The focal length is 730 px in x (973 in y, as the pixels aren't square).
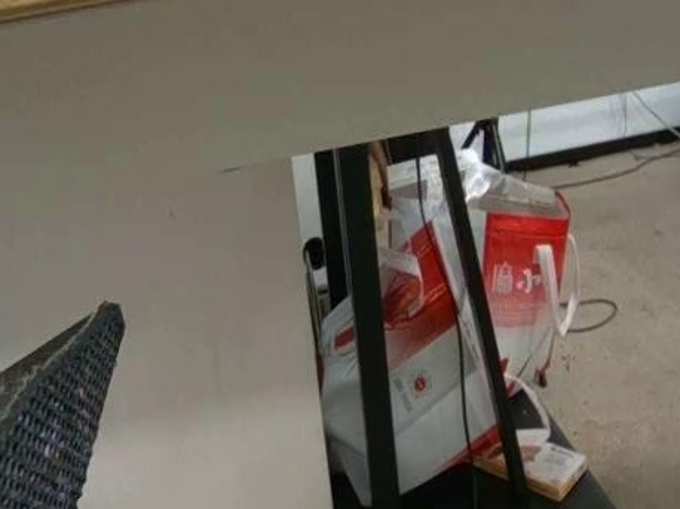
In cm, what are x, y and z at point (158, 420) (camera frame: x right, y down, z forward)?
(-22.7, 15.7, 90.6)

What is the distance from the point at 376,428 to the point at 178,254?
1.262 ft

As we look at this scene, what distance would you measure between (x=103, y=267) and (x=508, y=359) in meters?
0.75

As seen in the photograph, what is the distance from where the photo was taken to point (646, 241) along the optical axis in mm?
2221

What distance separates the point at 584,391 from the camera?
1551 mm

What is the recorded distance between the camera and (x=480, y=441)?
1152mm

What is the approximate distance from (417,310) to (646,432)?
0.56 m

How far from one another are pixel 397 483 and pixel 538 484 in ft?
0.77

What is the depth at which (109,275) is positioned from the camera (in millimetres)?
861

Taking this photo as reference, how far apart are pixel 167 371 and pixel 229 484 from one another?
0.464ft

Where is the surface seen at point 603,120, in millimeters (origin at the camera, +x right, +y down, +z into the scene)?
(1139, -430, 3081)

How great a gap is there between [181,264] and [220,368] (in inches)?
4.36

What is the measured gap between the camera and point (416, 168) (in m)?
1.37

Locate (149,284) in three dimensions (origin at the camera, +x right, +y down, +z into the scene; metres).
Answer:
(-0.228, 0.028, 0.869)

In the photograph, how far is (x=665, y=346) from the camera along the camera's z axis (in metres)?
1.66

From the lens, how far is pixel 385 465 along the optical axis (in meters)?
1.10

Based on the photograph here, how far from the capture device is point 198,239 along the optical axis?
2.843 feet

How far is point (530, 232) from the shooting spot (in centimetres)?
127.7
